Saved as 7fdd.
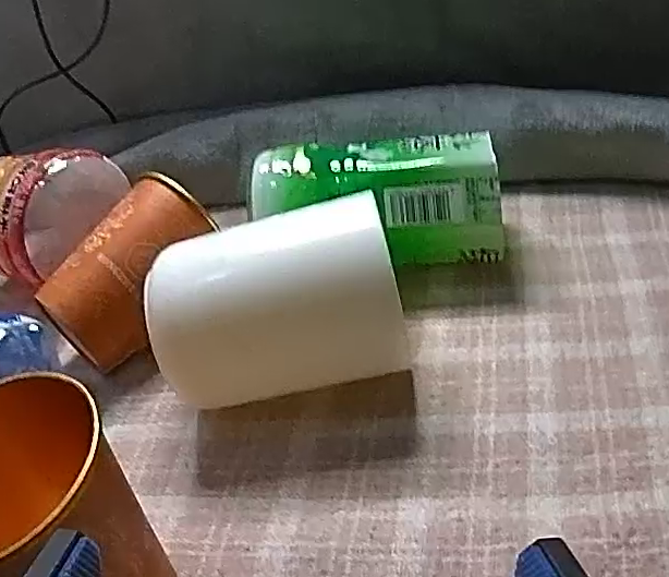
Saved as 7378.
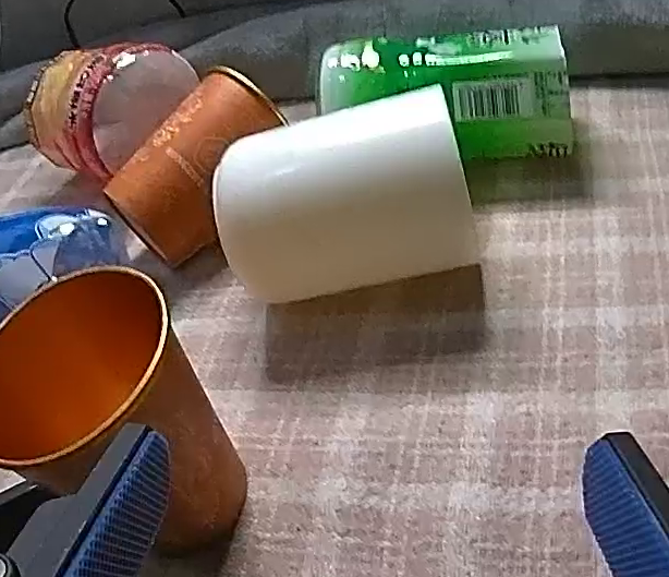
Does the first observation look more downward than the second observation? No.
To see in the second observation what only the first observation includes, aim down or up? Up.
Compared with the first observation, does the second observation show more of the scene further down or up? Down.
